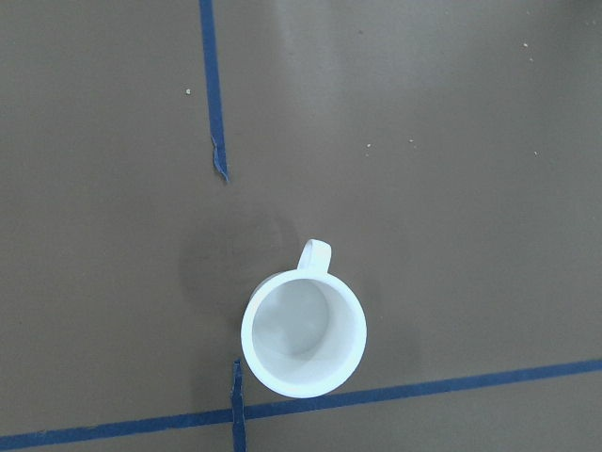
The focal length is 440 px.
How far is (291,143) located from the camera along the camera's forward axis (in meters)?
0.340

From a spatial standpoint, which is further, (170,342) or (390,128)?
(390,128)

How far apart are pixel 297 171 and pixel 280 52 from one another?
3.73 inches

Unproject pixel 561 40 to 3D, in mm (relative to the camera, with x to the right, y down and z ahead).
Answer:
(227, -165, 381)

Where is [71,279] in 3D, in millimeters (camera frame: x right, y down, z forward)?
(-163, 36, 310)

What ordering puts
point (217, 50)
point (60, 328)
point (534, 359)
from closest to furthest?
point (60, 328) < point (217, 50) < point (534, 359)

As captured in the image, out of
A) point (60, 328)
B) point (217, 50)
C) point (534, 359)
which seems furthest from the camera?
point (534, 359)

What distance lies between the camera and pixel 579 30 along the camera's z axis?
0.385 metres

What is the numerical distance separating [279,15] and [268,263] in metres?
0.194

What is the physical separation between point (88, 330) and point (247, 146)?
175 millimetres

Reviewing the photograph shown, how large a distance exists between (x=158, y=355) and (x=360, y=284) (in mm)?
159

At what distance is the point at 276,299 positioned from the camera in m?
0.326

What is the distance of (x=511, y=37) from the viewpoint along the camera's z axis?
374 millimetres

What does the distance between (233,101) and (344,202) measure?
0.379 ft

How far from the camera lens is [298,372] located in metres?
0.292

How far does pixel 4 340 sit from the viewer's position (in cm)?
30.2

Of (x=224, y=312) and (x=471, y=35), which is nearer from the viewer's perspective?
(x=224, y=312)

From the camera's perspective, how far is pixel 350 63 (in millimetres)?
350

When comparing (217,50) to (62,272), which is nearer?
(62,272)

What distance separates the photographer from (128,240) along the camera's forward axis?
0.317 m

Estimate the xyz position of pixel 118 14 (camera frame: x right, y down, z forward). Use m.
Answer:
(-0.136, -0.159, 0.325)

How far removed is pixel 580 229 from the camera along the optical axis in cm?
37.4

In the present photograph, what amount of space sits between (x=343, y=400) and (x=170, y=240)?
0.178 metres
